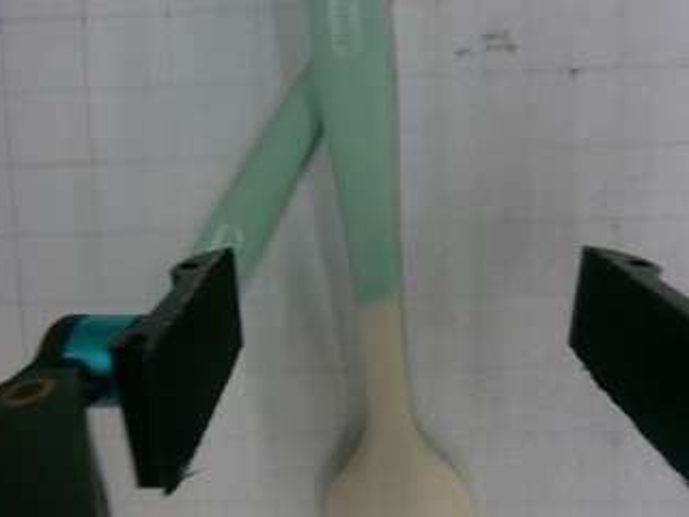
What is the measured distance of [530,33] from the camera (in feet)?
0.39

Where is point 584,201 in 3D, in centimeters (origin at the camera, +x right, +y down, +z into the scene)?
(6.3, -1.5, 12.1)

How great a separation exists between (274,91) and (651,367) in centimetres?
10.5

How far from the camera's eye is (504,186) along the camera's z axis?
4.83 inches

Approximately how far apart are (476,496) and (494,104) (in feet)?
0.35

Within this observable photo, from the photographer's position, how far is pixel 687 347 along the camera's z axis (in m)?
0.06

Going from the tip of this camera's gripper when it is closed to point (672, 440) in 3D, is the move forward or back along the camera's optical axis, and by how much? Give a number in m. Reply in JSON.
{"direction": "back", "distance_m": 0.045}

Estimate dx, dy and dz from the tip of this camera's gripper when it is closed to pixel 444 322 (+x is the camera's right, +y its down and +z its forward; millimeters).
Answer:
(15, 11, 15)

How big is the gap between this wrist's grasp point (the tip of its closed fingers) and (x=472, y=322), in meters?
0.03

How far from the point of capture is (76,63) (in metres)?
0.13

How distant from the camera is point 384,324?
0.398 feet

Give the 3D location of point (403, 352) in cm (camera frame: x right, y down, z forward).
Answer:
(1.6, 2.6, 12.9)

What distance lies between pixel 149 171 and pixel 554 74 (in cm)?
11.1

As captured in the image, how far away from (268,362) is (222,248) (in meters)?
0.04

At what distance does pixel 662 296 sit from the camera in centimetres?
6.9

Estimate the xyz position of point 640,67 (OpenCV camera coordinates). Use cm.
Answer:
(7.6, -4.9, 11.8)

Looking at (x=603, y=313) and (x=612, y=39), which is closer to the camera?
(x=603, y=313)

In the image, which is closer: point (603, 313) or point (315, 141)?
point (603, 313)

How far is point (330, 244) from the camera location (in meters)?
0.13

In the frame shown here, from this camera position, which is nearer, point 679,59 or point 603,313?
point 603,313

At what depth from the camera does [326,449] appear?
132 millimetres

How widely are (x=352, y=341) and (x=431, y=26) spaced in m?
0.09

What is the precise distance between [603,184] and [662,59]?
35 millimetres

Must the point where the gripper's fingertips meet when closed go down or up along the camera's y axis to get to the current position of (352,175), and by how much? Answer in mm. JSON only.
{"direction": "up", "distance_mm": 27}

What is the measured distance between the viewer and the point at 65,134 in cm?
13.1
